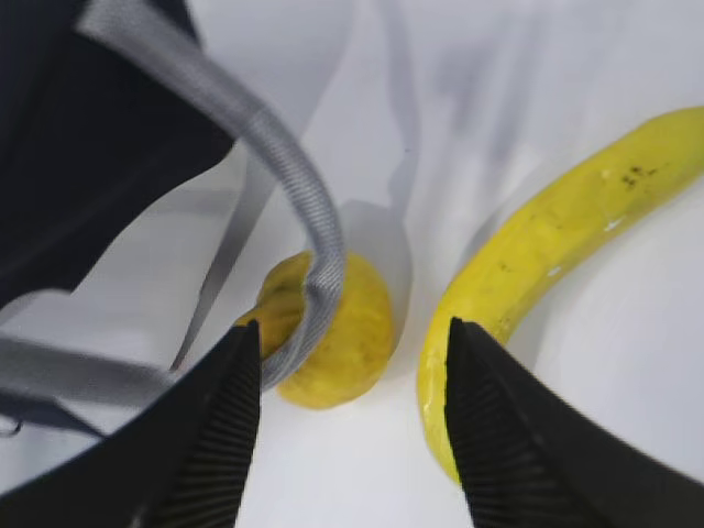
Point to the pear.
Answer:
(352, 331)

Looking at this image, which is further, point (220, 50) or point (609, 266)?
point (220, 50)

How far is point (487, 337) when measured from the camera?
0.108 metres

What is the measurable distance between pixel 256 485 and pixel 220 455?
237 millimetres

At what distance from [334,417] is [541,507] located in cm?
23.4

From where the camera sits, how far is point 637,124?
0.837 ft

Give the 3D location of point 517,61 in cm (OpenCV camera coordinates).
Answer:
(8.6, -9.7, 28.8)

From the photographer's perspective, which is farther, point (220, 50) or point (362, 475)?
point (220, 50)

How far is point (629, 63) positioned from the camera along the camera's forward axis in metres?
0.262

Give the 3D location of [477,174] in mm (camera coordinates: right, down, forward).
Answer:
(65, -36, 284)

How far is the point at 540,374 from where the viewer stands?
25.1 centimetres

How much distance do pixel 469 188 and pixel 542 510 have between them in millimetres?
229

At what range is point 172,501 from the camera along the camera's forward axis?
6.5 centimetres

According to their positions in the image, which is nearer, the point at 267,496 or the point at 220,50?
the point at 267,496

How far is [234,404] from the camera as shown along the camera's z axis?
98mm

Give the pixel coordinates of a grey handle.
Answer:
(288,182)

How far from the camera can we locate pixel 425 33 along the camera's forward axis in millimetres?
316

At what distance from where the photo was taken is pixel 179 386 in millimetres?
89

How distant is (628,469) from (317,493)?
248 mm
